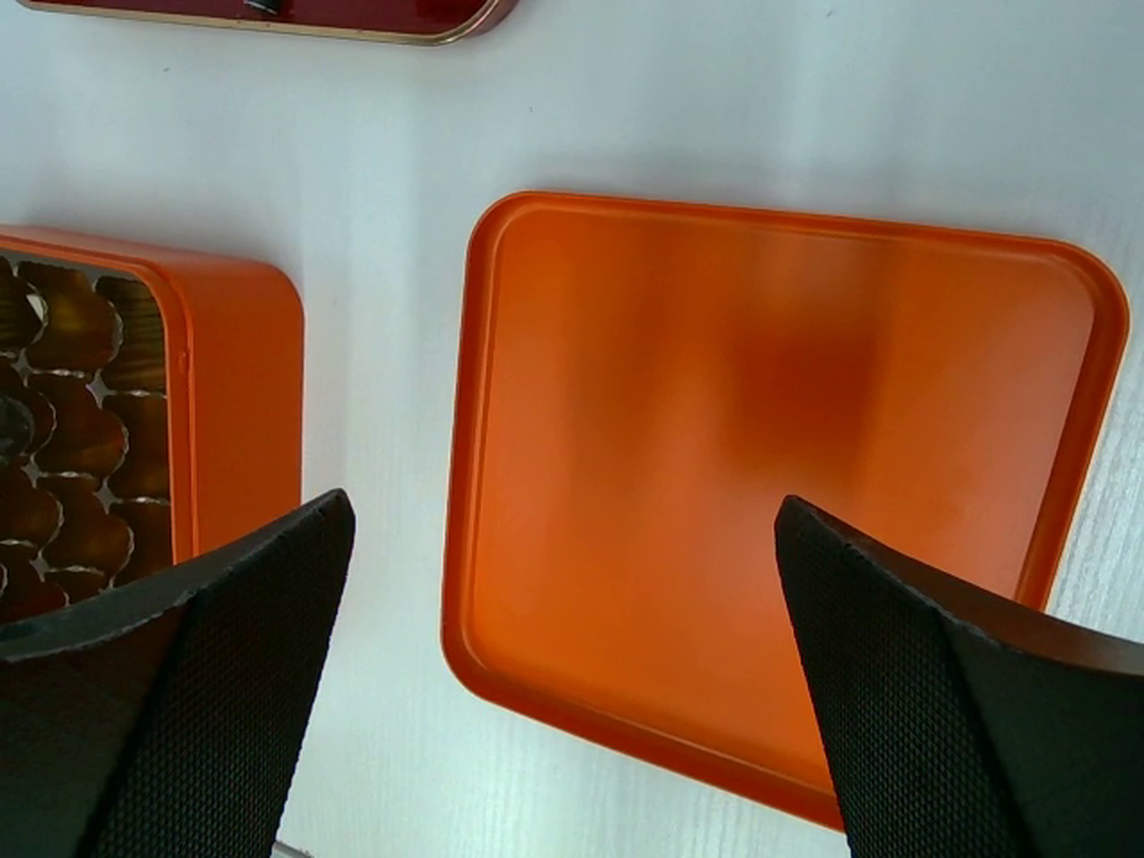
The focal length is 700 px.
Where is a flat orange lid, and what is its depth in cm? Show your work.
Pixel: (769, 463)
Edges: (450, 481), (1063, 546)
Span in pixels = √((1063 - 450)² + (546 - 481)²) = 616 px
Real span ≈ 19.3 cm
Depth = focal length × real span / span in pixels = 700 × 19.3 / 616 = 21.9 cm
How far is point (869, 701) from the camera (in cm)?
10.4
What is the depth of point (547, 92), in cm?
22.1
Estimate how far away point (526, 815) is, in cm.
28.2
